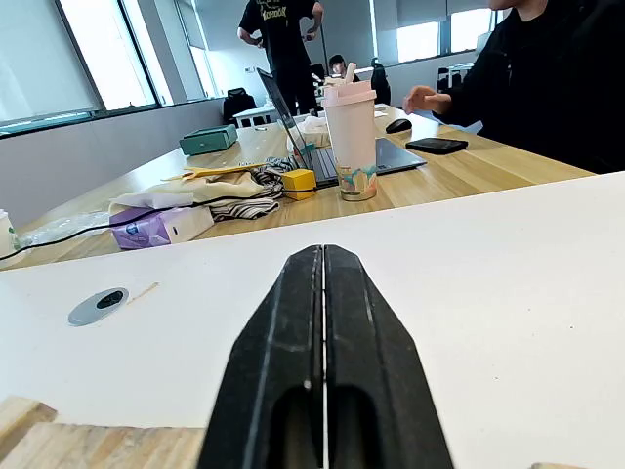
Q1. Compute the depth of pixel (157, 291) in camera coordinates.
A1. 0.33 meters

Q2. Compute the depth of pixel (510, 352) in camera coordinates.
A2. 0.19 meters

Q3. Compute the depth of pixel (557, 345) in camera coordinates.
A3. 0.19 meters

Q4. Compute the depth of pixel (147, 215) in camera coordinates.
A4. 0.49 meters

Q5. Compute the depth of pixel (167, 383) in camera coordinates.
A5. 0.22 meters

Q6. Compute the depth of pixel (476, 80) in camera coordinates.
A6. 0.90 meters

